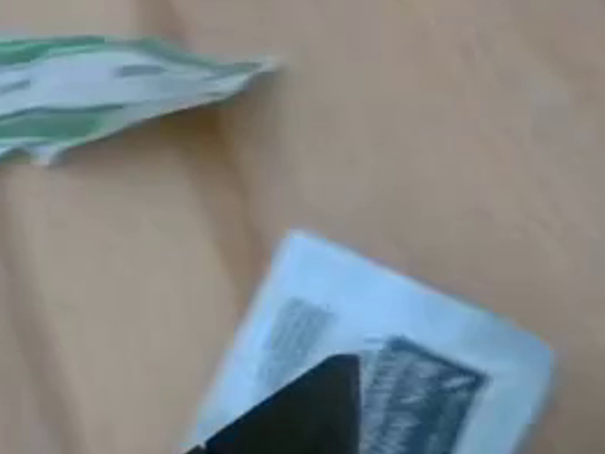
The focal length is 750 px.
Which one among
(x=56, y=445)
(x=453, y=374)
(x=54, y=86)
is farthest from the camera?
(x=54, y=86)

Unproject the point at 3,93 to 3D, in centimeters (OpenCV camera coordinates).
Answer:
(-6.3, -2.9, 17.5)

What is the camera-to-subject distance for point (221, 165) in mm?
156

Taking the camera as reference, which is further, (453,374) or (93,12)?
(93,12)

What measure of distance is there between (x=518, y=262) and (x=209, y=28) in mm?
84

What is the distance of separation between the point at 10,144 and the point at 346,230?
0.077 meters

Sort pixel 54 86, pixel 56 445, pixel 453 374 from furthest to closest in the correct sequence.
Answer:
pixel 54 86
pixel 56 445
pixel 453 374

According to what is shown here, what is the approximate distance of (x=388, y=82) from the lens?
5.89 inches

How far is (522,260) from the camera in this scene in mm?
131

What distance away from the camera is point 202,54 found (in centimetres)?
16.5

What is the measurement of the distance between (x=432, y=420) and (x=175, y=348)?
0.172 ft

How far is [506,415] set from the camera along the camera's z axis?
120 mm

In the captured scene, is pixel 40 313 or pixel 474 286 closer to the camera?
pixel 474 286

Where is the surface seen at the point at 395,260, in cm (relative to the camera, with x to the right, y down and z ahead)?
(1.8, 0.6, 13.9)

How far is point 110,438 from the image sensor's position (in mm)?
147

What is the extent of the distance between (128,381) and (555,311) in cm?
8.1

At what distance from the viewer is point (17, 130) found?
17.1 centimetres

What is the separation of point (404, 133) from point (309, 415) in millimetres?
77

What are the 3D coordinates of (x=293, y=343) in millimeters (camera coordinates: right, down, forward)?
(-1, 21, 136)

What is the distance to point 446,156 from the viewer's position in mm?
141

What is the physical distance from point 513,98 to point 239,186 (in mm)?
56

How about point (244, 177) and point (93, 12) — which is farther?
point (93, 12)

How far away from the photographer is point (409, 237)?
0.139 m
